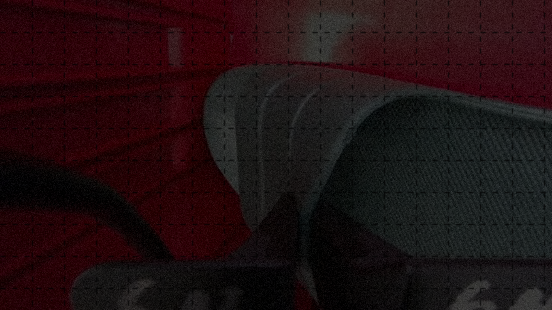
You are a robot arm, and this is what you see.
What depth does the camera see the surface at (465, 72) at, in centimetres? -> Somewhere near 16.8 cm.
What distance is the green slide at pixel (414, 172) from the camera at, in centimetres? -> Close to 12.2 cm.
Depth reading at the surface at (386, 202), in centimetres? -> Maybe 13.1 cm.
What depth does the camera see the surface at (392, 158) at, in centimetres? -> 12.5 cm, roughly.
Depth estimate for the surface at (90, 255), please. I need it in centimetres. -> I'd say 11.9 cm.
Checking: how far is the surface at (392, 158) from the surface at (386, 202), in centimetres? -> The distance is about 2.2 cm.
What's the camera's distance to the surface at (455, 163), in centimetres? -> I'd estimate 11.4 cm.
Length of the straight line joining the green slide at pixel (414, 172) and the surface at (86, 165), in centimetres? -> That's roughly 13.9 cm.
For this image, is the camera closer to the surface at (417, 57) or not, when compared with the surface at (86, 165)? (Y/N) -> N
